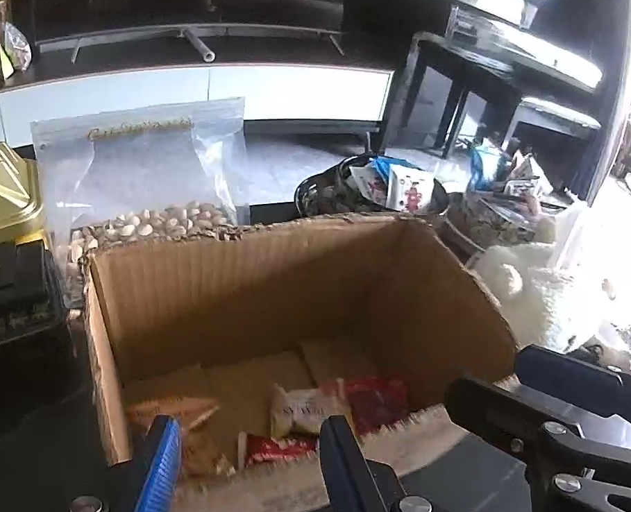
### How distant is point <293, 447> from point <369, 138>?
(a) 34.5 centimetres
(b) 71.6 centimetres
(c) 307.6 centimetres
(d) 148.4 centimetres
(d)

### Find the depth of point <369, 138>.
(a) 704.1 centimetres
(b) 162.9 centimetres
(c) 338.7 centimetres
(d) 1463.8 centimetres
(b)

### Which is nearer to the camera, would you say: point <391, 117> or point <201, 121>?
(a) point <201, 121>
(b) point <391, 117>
(a)

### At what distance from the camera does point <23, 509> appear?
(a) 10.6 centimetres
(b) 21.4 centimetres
(b)

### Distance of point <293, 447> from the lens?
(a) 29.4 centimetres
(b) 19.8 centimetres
(a)

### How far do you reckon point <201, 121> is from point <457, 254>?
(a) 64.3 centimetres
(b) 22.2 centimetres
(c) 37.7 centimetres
(c)

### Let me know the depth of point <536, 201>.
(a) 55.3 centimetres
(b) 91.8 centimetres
(a)

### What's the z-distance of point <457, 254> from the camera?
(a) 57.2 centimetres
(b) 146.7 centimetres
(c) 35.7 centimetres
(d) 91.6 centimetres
(a)

